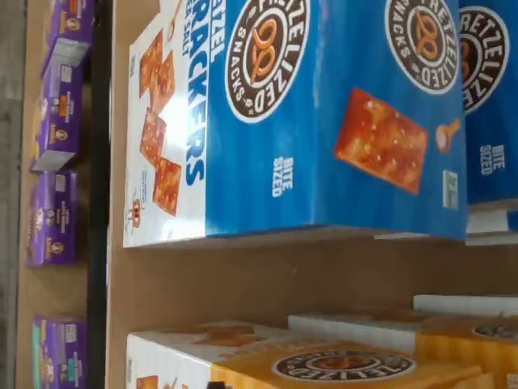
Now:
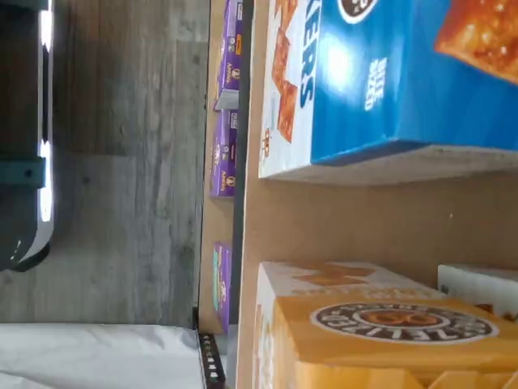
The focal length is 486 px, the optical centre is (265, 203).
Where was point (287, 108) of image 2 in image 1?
[167, 183]
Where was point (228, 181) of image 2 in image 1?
[54, 247]
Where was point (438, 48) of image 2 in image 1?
[336, 155]
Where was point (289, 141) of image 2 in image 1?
[172, 214]
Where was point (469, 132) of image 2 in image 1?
[361, 216]
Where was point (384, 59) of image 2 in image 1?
[290, 158]
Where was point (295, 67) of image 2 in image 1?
[177, 148]
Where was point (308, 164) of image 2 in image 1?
[202, 237]
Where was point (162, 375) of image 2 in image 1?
out of view
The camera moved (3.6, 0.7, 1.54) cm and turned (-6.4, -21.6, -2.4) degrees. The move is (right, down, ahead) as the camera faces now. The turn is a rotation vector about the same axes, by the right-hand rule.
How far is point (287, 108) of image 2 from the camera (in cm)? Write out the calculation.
Same point in image 1: (167, 183)
Lens distortion: small
Corrected for the turn = (167, 183) rotated by (6.4, 21.6, 2.4) degrees = (355, 127)
Parallax in x = 355 - 287 = 68 px
Pixels from centre = 355 - 265 = 90 px
Depth = (focal length * move right - pixels from centre * move ahead) / parallax = (486 * 3.6 - 90 * 1.54) / 68 = (1749.6 - 138.6) / 68 = 1611 / 68 = 23.7 cm
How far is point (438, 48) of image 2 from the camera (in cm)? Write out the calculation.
Same point in image 1: (336, 155)
Lens distortion: small
Corrected for the turn = (336, 155) rotated by (6.4, 21.6, 2.4) degrees = (552, 95)
Parallax in x = 552 - 438 = 114 px
Pixels from centre = 552 - 265 = 287 px
Depth = (focal length * move right - pixels from centre * move ahead) / parallax = (486 * 3.6 - 287 * 1.54) / 114 = (1749.6 - 441.98) / 114 = 1307.62 / 114 = 11.5 cm
